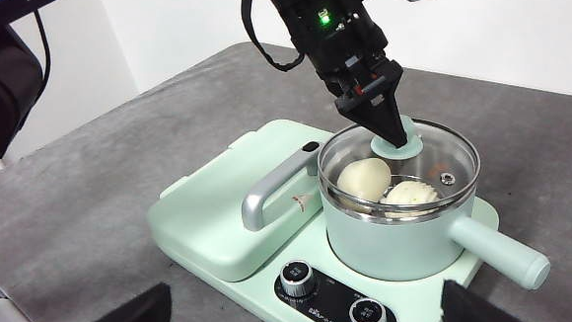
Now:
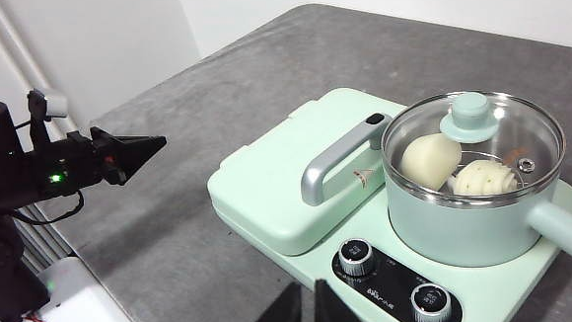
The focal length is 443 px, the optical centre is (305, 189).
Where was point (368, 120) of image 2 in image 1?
[304, 148]
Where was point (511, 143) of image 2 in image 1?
[433, 165]
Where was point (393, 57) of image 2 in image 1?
[327, 91]
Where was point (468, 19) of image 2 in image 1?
[394, 56]
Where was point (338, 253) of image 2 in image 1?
[280, 275]
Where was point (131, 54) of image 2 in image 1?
[65, 90]
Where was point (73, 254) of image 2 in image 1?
[2, 295]
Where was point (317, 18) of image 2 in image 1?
[254, 55]
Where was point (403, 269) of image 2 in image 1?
[342, 286]
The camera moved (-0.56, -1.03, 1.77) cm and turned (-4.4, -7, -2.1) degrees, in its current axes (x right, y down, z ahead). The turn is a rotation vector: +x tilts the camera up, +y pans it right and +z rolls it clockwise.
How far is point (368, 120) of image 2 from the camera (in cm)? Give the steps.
Match in image 1: (304, 148)
Lens distortion: small
With the camera's turn undone = (304, 148) rotated by (4.4, 7, 2.1) degrees = (361, 114)
Shift in x = 361 - 368 = -7 px, too small to triangulate
Depth ≈ 49.3 cm
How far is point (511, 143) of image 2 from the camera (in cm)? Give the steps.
Match in image 1: (433, 165)
Lens distortion: small
With the camera's turn undone = (433, 165) rotated by (4.4, 7, 2.1) degrees = (497, 135)
Shift in x = 497 - 511 = -14 px
Pixels from centre = 497 - 305 = 192 px
Depth = (focal length * move right - pixels from centre * move ahead) / shift = (443 * (-0.56) - 192 * 1.77) / (-14) = (-248.08 - 339.84) / (-14) = -587.92 / (-14) = 42.0 cm
